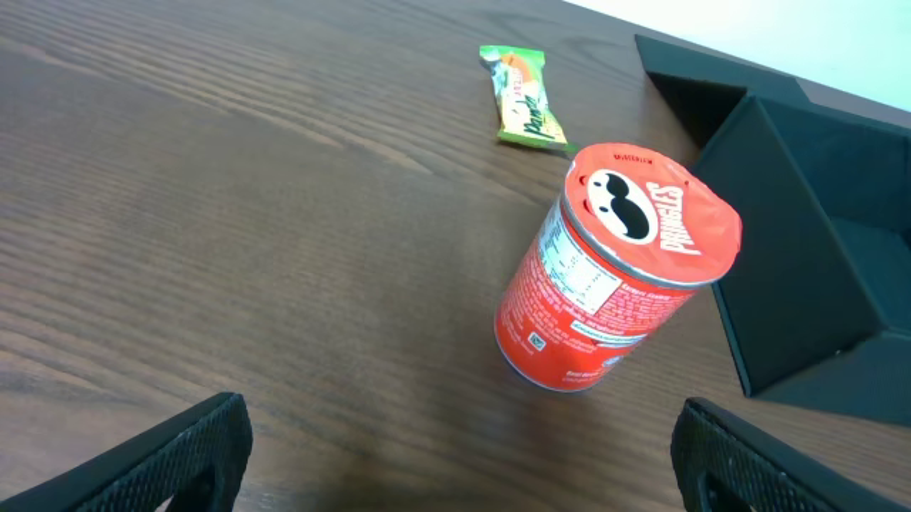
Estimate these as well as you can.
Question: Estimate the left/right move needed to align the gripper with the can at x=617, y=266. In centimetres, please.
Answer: 5.5 right

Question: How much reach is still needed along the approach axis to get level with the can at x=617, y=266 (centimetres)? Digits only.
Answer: 7.1

